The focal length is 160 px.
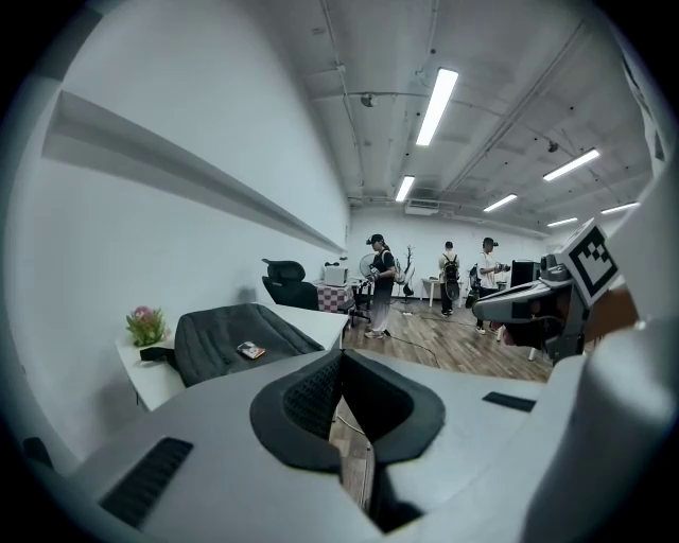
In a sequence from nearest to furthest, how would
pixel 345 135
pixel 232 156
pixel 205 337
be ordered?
pixel 205 337 → pixel 232 156 → pixel 345 135

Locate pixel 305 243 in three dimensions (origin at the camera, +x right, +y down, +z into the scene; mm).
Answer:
(-477, -391, 2150)

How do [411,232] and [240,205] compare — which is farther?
[411,232]

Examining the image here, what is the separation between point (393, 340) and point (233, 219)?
7.522ft

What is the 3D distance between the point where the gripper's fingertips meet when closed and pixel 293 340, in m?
0.364

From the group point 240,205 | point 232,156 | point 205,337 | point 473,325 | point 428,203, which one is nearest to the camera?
point 205,337

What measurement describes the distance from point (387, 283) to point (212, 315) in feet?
6.199

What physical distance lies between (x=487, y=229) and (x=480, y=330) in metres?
4.150

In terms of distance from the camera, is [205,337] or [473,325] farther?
[473,325]

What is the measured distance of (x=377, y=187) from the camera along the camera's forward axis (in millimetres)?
4039

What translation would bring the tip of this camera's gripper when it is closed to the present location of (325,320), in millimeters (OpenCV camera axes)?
(-78, 182, 635)

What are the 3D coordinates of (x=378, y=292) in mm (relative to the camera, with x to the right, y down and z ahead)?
(508, 270, 2073)

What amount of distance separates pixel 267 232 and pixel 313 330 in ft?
3.465

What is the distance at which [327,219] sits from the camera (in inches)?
102.79

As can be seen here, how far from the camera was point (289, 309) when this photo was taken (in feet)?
2.884

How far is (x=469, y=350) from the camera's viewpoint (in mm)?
1670

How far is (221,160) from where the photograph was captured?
1.955ft

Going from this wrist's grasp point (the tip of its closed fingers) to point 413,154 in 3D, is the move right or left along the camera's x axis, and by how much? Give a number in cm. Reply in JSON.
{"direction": "right", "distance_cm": 149.1}

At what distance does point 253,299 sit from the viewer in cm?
118.4

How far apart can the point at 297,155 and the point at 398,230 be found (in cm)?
415.0

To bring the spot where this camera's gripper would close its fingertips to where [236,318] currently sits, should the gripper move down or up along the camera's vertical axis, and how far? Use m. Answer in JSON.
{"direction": "down", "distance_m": 0.097}

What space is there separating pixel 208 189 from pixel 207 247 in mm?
335

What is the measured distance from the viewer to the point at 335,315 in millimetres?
843

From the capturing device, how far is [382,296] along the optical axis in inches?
80.97

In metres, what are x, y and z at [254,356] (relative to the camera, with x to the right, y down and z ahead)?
(-0.201, 0.200, 0.324)

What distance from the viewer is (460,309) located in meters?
3.736

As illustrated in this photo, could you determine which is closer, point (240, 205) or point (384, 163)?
point (240, 205)
